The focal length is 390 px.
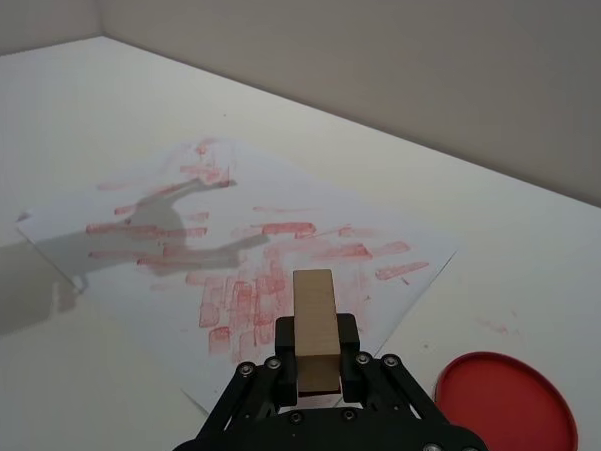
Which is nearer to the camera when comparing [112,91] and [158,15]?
[112,91]

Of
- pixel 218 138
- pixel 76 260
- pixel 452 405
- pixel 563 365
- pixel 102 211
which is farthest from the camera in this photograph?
pixel 218 138

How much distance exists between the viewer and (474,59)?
0.357 m

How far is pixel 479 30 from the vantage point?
1.129ft

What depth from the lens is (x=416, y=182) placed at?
1.167ft

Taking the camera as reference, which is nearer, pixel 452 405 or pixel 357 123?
pixel 452 405

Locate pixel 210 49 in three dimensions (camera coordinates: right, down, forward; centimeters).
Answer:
(-12.8, -25.0, 55.8)

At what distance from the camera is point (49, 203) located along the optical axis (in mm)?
328

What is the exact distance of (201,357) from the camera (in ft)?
0.712

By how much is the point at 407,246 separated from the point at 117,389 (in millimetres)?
206

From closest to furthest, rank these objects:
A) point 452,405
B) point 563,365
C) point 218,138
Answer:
1. point 452,405
2. point 563,365
3. point 218,138

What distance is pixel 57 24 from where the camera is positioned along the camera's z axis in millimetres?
655

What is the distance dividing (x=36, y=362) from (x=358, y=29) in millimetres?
401

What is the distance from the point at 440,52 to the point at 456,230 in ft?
0.603

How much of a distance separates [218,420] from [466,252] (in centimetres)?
22.6

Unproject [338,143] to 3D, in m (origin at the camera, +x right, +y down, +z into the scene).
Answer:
(0.040, -0.086, 0.413)

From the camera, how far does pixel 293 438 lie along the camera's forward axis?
10.1cm

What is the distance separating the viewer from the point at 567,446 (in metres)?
0.173

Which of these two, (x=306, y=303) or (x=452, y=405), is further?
(x=452, y=405)

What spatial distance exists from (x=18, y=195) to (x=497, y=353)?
382mm

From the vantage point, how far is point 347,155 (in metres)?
0.392

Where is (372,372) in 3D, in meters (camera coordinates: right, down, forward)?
(0.026, 0.053, 0.140)

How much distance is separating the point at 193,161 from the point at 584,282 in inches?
13.19
